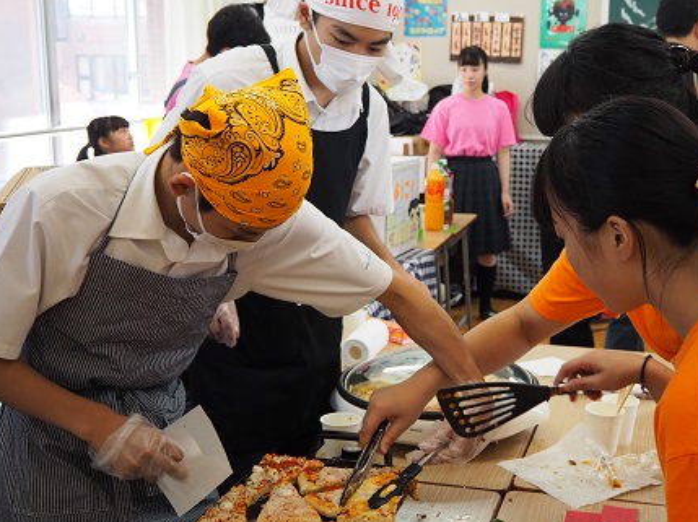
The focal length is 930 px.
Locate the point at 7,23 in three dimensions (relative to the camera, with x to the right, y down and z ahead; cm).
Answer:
(-195, -136, 547)

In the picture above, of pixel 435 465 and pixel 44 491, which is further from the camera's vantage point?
pixel 435 465

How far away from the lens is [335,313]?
1794mm

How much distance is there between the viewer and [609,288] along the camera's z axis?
4.09 feet

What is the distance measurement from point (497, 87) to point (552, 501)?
5.37 metres

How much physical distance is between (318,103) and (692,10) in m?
1.70

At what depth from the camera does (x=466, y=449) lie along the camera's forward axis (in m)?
1.87

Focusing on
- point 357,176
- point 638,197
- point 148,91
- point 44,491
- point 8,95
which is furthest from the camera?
point 148,91

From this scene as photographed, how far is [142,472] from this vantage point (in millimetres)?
1486

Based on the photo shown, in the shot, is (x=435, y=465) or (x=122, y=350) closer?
(x=122, y=350)

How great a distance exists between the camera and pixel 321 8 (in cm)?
217

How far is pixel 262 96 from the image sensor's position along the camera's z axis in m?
1.41

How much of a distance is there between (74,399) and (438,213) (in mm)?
3525

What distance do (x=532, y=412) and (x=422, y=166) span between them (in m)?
3.57

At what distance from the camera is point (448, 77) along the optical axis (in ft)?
22.4

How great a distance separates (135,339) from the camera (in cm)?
156

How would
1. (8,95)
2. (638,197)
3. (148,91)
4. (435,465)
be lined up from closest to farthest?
(638,197) → (435,465) → (8,95) → (148,91)

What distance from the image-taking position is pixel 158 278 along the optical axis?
4.96 feet

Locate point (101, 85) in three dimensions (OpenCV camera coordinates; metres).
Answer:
(-1.64, -1.16, 6.29)

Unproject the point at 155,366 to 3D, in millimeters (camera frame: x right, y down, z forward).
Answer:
(-334, 183, 1618)

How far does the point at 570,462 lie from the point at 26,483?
1.02m

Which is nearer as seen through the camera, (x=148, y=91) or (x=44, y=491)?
(x=44, y=491)

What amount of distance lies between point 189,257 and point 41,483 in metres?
0.45
